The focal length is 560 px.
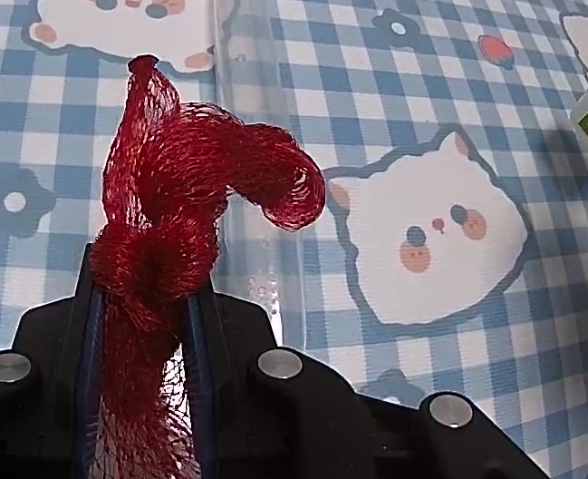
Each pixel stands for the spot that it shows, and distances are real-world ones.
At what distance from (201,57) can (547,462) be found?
24.8 cm

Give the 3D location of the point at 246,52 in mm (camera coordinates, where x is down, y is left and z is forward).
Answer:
(-88, 21, 253)

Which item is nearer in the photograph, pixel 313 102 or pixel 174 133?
pixel 174 133

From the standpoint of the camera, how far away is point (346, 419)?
7.3 cm

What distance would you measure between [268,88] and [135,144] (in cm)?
15.4

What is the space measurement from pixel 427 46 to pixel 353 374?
18.1 centimetres

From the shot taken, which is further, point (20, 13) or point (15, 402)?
point (20, 13)

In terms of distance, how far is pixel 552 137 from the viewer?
29.5cm

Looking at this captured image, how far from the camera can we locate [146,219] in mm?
102

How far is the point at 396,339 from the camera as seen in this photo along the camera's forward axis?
8.70 inches

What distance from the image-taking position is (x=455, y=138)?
271 millimetres

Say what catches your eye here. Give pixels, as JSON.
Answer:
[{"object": "crumpled red mesh net bag", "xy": [173, 206]}, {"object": "clear plastic tube", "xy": [250, 115]}]

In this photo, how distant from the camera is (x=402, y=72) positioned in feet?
0.913

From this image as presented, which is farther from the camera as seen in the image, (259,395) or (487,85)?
(487,85)

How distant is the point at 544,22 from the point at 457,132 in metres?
0.148

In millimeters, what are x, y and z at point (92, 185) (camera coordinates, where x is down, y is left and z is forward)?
(-20, 78, 206)

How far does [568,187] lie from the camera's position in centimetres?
28.5

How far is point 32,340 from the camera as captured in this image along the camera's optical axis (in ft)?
0.263
